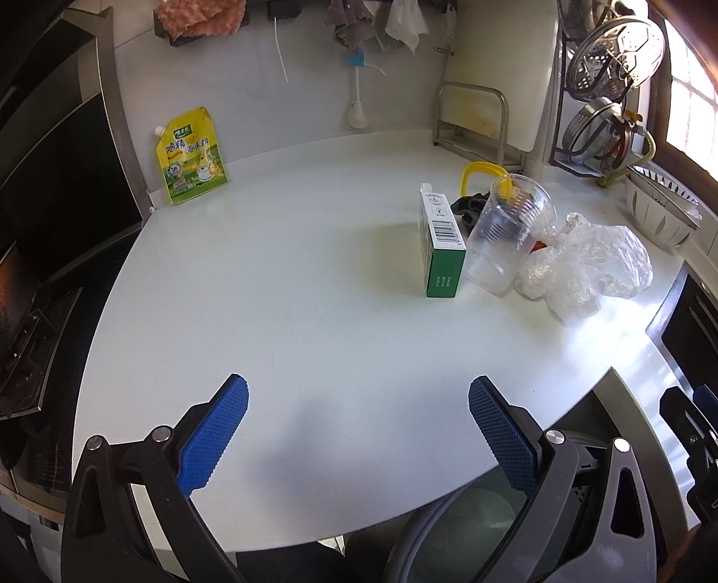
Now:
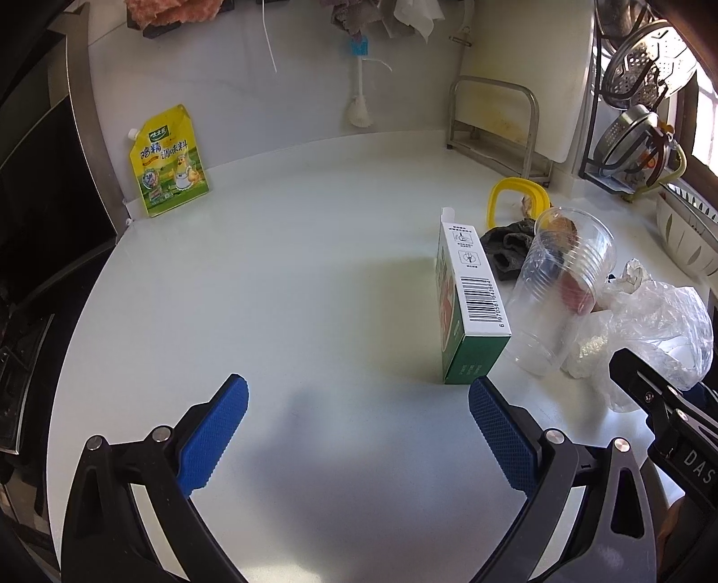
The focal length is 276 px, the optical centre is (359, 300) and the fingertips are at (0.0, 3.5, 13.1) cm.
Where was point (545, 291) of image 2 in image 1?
[495, 231]
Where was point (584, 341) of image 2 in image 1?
[533, 268]
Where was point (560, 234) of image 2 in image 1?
[505, 193]
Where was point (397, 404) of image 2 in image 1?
[385, 313]
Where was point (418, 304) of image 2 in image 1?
[406, 252]
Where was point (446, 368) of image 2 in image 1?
[426, 283]
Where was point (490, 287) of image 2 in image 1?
[453, 226]
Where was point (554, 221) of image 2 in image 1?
[502, 185]
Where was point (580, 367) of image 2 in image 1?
[532, 288]
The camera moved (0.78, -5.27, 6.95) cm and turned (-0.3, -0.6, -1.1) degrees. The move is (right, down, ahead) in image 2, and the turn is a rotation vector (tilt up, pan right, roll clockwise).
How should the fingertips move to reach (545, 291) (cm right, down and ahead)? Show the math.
Match in image 1: (495, 231)
Lens distortion: too large to triangulate
Depth by eye ≈ 13.9 cm
Right of the camera ≈ 11.2 cm
Down from the camera ≈ -0.5 cm
From the fingertips = (right, down, depth) - fingertips = (11.2, -0.5, 13.9) - (0.0, 3.5, 13.1) = (11.2, -4.0, 0.8) cm
Would closing now pinch that exact spot? no
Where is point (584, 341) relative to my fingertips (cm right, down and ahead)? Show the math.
Match in image 1: (533, 268)
Lens distortion: too large to triangulate
Depth by eye ≈ 13.8 cm
Right of the camera ≈ 15.2 cm
Down from the camera ≈ 2.8 cm
From the fingertips = (right, down, depth) - fingertips = (15.2, 2.8, 13.8) - (0.0, 3.5, 13.1) = (15.2, -0.7, 0.7) cm
Would closing now pinch that exact spot? no
